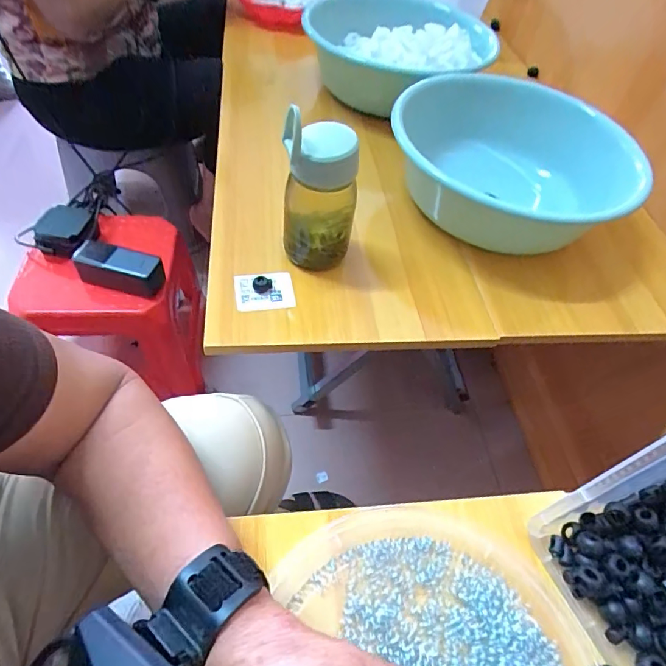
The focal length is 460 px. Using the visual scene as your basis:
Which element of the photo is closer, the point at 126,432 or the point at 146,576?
the point at 146,576

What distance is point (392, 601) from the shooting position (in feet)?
1.017

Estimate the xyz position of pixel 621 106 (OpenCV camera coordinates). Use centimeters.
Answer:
(45.1, -35.4, 71.5)

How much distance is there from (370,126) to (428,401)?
0.539 metres

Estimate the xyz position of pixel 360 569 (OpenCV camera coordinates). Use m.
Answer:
(0.019, 0.165, 0.320)

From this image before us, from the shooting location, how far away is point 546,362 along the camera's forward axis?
0.890m

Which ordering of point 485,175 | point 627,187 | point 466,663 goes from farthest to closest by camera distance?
point 485,175 → point 627,187 → point 466,663

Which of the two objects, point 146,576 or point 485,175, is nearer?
point 146,576

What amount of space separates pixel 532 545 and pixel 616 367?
648 mm

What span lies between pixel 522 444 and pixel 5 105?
1.567 meters

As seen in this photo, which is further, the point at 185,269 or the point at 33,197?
the point at 33,197

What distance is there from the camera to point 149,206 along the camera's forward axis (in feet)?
4.097

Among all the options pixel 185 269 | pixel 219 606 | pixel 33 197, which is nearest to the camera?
pixel 219 606

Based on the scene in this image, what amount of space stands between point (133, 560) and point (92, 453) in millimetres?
71

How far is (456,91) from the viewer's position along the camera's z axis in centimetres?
60.7

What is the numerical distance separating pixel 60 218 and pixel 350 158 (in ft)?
1.863

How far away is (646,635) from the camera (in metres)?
0.305

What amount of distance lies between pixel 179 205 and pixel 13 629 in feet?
3.053

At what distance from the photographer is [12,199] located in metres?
1.359

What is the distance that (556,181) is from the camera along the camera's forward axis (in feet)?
1.977

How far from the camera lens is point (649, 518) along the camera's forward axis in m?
0.334

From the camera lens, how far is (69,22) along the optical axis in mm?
666

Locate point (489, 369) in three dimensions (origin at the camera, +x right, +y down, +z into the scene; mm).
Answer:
(309, 73, 907)
